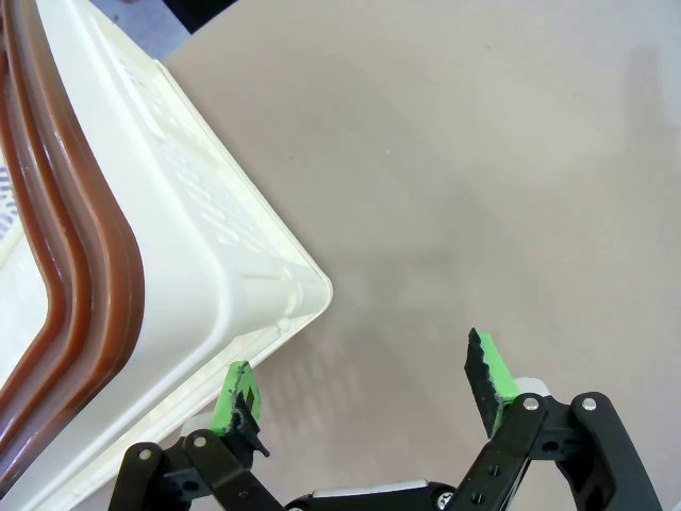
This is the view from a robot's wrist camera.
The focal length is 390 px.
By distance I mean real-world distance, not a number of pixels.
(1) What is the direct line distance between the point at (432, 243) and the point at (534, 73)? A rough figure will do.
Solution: 15 centimeters
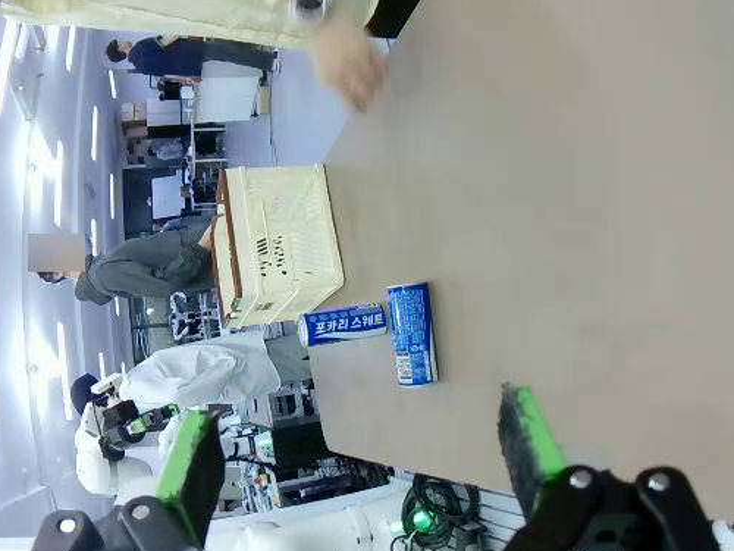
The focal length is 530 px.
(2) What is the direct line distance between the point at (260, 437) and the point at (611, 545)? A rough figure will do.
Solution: 319 centimeters
